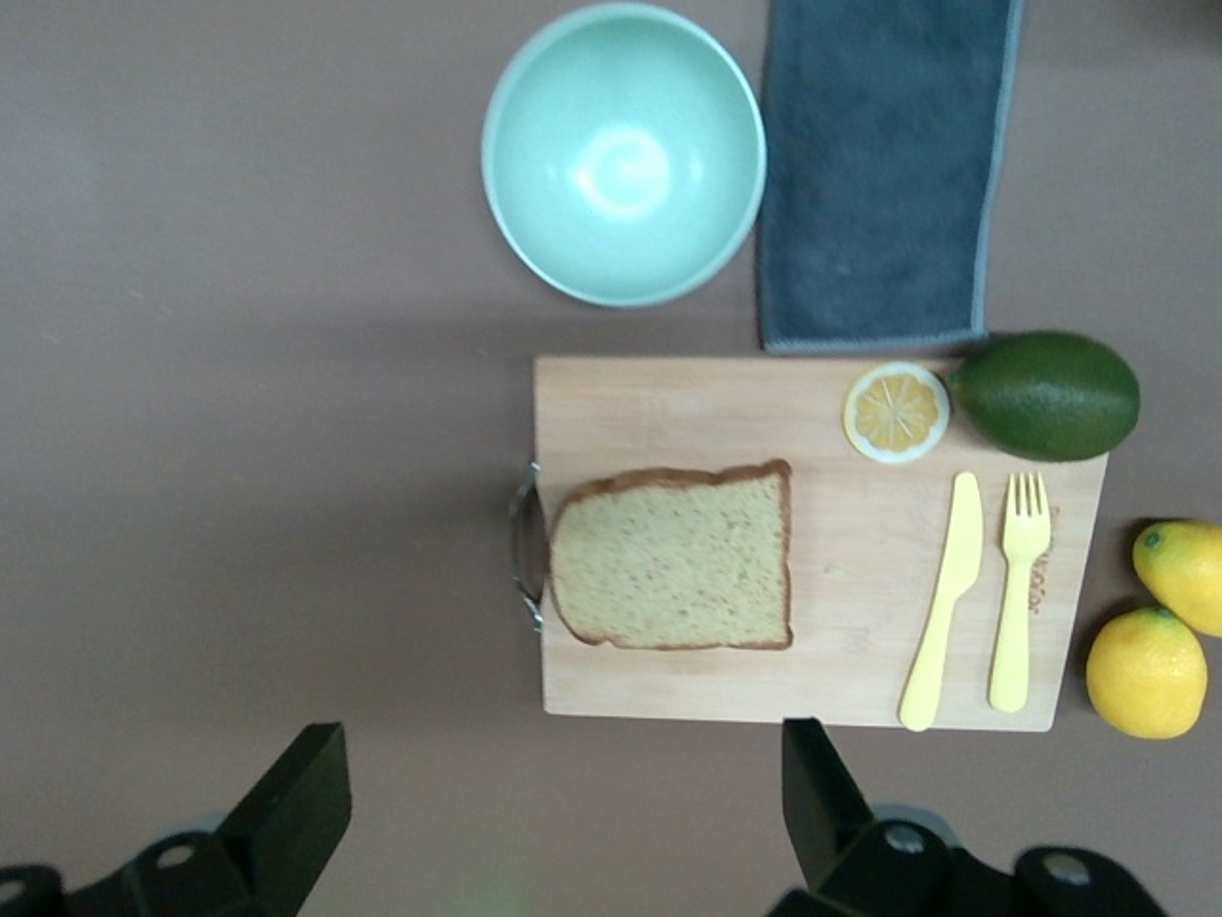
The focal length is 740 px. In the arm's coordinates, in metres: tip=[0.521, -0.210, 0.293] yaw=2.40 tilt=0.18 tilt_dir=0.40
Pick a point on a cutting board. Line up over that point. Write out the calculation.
Cutting board: at (613, 415)
Going straight down, the gripper lands at: (628, 428)
Gap right in the picture: about -0.008 m
Gap up in the picture: about 0.007 m
Picture right, in the arm's axes = (cos(yaw), sin(yaw)) = (cos(2.40), sin(2.40)) = (-0.737, 0.675)
Picture up, in the arm's axes = (-sin(yaw), cos(yaw)) = (-0.675, -0.737)
Move = gap right * picture right + gap up * picture up = -0.008 * (-0.737, 0.675) + 0.007 * (-0.675, -0.737) = (0.001, -0.011) m
Goal = tip + move = (0.521, -0.210) + (0.001, -0.011) = (0.522, -0.221) m
Distance to move = sqrt(0.001^2 + (-0.011)^2) = 0.011 m
Lined up before the move (within 0.02 m)? 0.011 < 0.02, so yes
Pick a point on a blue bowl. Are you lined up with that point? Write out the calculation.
Blue bowl: at (625, 163)
Going straight down, the gripper lands at: (628, 428)
Gap right in the picture: about 0.000 m
Gap up in the picture: about 0.145 m
Picture right, in the arm's axes = (cos(yaw), sin(yaw)) = (cos(2.40), sin(2.40)) = (-0.737, 0.675)
Picture up, in the arm's axes = (-sin(yaw), cos(yaw)) = (-0.675, -0.737)
Move = gap right * picture right + gap up * picture up = 0.000 * (-0.737, 0.675) + 0.145 * (-0.675, -0.737) = (-0.098, -0.107) m
Goal = tip + move = (0.521, -0.210) + (-0.098, -0.107) = (0.423, -0.317) m
Distance to move = sqrt((-0.098)^2 + (-0.107)^2) = 0.145 m
Lined up (within 0.02 m)? 0.145 >= 0.02, so no
